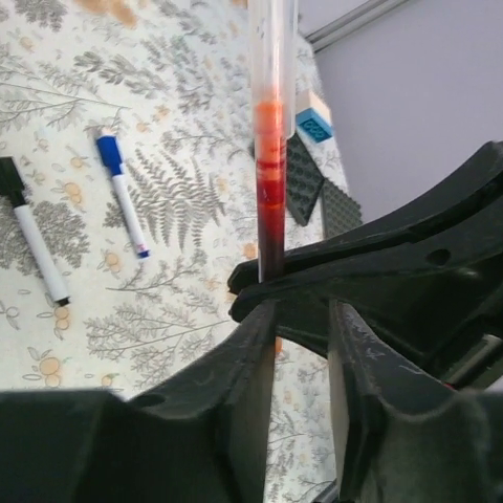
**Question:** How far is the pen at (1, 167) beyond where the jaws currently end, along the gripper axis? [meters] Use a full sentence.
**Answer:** For the fingertips to be even with the pen at (1, 167), the arm must advance 0.147 m.

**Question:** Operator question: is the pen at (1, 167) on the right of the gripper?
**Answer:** no

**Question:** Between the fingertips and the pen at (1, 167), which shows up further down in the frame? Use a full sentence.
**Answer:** In the frame, the fingertips appear further down.

